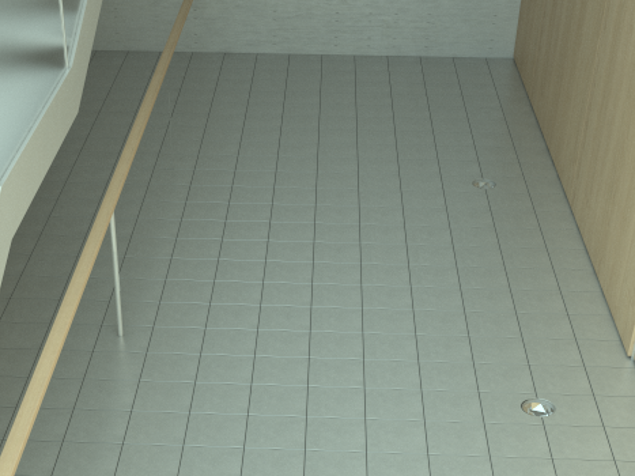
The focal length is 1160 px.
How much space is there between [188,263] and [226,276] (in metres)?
0.33

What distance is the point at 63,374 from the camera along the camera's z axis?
6.66 m

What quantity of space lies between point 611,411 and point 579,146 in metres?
2.90

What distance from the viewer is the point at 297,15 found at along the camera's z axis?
12.3m

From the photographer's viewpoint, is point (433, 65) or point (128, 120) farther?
point (433, 65)

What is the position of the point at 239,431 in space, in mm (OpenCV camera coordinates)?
(-412, 1019, 6169)

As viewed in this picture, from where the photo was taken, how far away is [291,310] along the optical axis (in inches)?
293

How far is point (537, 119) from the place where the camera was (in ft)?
35.2

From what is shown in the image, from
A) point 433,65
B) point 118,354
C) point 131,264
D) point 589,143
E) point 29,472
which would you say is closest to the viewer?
point 29,472

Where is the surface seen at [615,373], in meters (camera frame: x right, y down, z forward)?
(1.73, 0.79, 6.85)

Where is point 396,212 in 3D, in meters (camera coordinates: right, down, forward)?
(0.57, -0.16, 8.89)

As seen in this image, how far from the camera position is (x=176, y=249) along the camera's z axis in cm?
822

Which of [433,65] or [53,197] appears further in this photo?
[433,65]

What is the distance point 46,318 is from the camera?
7.26m

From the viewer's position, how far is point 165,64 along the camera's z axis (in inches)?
356

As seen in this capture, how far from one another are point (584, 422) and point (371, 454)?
1.23m

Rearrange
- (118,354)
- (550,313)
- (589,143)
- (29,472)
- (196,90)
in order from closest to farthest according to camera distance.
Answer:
(29,472), (118,354), (550,313), (589,143), (196,90)

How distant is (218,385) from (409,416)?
1.11m

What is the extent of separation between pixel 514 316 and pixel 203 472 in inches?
100

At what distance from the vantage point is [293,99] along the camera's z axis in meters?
11.1

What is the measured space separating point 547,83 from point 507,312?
3.42m

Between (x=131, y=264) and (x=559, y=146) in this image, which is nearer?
(x=131, y=264)

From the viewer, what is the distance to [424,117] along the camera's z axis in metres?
10.8
